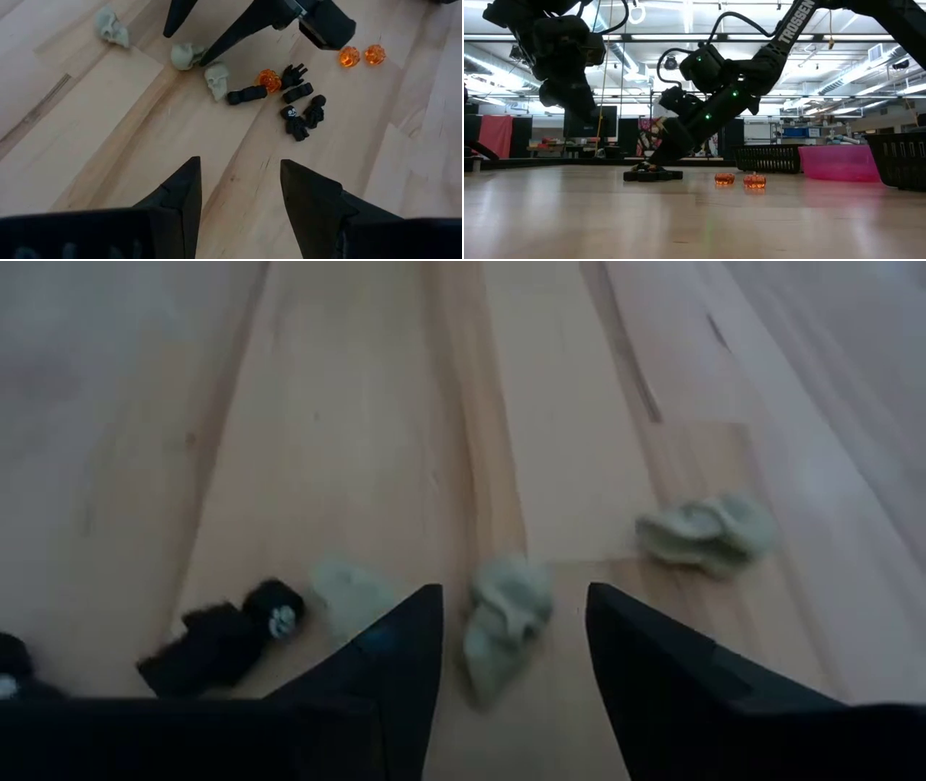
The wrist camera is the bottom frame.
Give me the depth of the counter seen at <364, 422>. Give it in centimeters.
around 15.8 centimeters
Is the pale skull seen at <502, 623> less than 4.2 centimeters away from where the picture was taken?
no
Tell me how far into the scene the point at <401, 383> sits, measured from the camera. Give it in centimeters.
around 16.8 centimeters
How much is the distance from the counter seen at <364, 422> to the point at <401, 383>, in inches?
around 0.9 inches
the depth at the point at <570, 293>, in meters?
around 0.201 meters
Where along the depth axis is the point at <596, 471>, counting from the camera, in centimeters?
around 15.0 centimeters
